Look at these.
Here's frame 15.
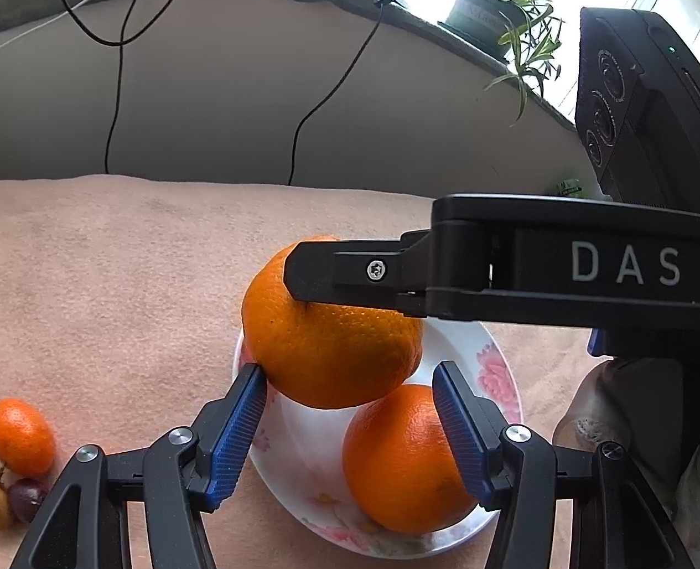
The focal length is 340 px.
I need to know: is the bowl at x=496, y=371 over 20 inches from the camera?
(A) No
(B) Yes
(A) No
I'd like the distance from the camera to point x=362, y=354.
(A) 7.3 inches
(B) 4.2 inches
(B) 4.2 inches
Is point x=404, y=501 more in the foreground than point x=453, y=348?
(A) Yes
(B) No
(A) Yes
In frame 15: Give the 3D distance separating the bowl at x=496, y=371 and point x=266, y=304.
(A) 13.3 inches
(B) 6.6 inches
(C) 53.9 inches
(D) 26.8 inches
(B) 6.6 inches
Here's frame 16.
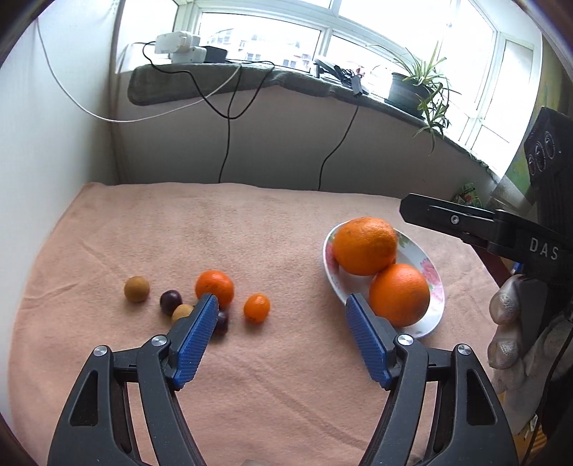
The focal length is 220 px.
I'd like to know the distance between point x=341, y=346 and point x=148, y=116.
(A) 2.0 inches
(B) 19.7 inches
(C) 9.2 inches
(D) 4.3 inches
(B) 19.7 inches
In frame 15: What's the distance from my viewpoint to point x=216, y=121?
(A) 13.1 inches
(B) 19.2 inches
(A) 13.1 inches
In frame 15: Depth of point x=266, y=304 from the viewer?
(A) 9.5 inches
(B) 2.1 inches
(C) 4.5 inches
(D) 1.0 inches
(C) 4.5 inches
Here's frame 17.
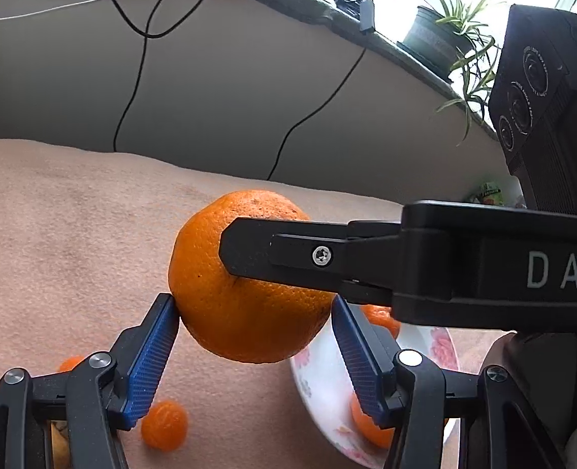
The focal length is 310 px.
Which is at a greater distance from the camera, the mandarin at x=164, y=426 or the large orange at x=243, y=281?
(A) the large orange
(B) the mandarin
(B) the mandarin
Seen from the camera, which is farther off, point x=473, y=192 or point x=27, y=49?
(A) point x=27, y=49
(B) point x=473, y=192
(B) point x=473, y=192
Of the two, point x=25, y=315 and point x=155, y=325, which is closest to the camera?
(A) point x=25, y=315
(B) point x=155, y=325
(B) point x=155, y=325
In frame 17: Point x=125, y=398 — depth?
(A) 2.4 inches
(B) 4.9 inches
(A) 2.4 inches
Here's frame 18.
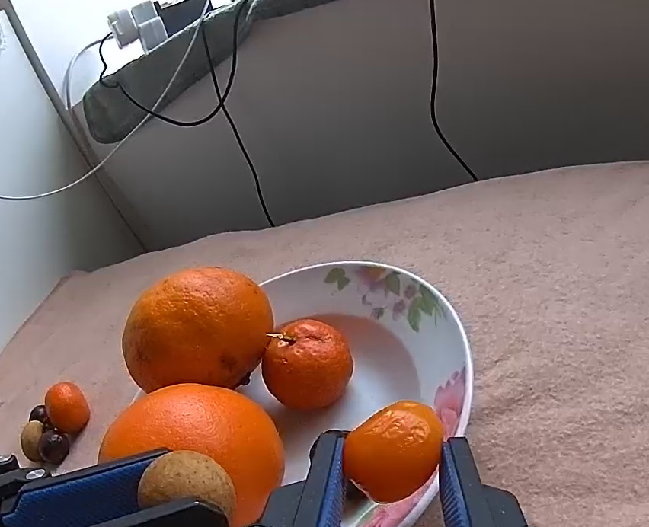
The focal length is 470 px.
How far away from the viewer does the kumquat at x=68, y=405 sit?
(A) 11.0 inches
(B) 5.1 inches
(A) 11.0 inches
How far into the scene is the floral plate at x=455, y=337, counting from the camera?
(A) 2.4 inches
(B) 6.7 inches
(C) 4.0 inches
(B) 6.7 inches
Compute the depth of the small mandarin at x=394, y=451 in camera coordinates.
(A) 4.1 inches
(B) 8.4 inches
(A) 4.1 inches
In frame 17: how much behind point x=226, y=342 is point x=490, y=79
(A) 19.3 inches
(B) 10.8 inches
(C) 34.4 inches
(B) 10.8 inches
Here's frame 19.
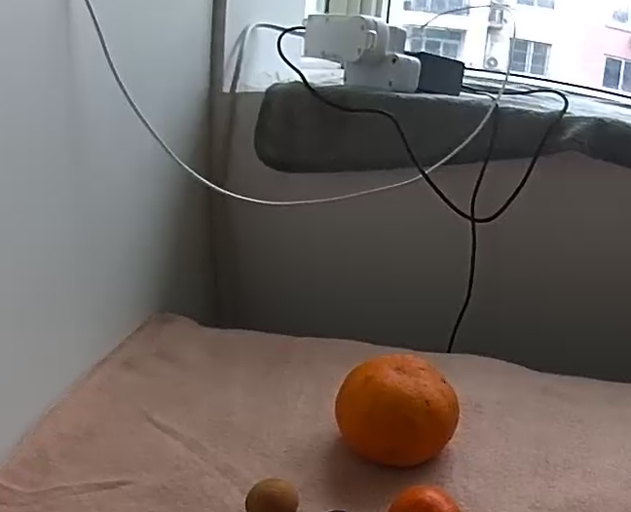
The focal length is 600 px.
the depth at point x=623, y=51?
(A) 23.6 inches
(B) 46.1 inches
(B) 46.1 inches
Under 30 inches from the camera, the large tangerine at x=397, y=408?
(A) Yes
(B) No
(A) Yes
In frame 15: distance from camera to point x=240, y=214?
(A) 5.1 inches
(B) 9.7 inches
(B) 9.7 inches
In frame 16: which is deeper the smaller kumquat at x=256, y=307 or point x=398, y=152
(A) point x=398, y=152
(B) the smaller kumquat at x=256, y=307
(A) point x=398, y=152
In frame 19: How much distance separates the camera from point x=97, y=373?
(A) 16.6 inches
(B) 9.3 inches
(A) 16.6 inches
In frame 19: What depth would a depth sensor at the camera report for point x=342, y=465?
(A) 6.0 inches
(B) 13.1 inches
(B) 13.1 inches
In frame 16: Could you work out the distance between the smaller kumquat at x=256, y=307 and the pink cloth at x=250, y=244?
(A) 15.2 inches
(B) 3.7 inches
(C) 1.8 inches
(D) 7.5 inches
(B) 3.7 inches
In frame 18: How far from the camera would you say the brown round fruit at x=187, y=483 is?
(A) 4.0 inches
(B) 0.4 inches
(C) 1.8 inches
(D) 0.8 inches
(A) 4.0 inches
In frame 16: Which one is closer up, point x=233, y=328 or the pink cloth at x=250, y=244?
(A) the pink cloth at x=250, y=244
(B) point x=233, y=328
(B) point x=233, y=328
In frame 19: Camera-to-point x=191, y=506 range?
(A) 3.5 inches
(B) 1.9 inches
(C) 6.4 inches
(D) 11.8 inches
(D) 11.8 inches
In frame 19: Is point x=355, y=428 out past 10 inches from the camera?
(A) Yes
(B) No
(A) Yes
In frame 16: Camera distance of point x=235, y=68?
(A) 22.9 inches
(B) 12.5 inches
(B) 12.5 inches
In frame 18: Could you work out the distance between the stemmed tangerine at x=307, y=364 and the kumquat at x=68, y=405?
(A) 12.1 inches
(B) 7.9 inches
(B) 7.9 inches
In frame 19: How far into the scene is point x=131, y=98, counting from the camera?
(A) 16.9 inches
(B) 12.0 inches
(A) 16.9 inches
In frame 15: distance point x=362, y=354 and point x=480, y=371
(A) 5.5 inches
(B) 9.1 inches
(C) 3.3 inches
(A) 5.5 inches
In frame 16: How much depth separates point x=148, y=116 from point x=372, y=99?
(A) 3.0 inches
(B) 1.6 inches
(A) 3.0 inches
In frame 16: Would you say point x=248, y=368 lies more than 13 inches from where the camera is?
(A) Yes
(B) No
(B) No
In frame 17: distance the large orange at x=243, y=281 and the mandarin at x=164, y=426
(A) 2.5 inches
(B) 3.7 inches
(B) 3.7 inches
